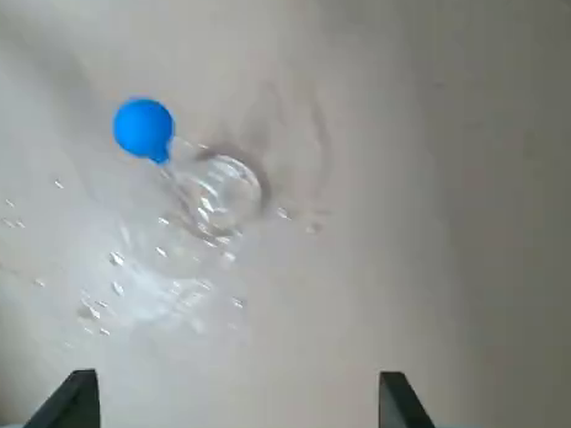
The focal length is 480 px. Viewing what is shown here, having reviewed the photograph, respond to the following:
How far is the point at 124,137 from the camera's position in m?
0.26

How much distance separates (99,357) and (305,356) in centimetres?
24.4

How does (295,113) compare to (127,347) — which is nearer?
(295,113)

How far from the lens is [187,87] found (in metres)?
0.46

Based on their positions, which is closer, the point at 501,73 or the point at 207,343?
the point at 501,73

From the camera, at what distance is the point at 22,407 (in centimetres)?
58.6

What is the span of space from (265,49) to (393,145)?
14.9 centimetres

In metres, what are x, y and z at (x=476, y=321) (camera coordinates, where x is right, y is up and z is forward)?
(0.189, -0.106, 0.477)

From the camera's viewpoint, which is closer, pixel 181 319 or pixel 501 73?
pixel 501 73

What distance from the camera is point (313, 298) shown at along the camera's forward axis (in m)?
0.49

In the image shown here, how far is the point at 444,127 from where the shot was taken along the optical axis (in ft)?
1.43

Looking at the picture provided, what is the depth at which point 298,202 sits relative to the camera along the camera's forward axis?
1.549 ft

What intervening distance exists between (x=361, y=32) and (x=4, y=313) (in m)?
0.51

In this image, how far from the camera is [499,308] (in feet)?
1.54

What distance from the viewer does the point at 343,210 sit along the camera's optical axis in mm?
468

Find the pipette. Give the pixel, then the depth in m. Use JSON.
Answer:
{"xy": [143, 127], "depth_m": 0.259}

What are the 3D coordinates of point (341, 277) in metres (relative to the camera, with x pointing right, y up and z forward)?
(0.056, -0.064, 0.485)

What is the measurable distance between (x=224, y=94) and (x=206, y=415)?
14.30 inches
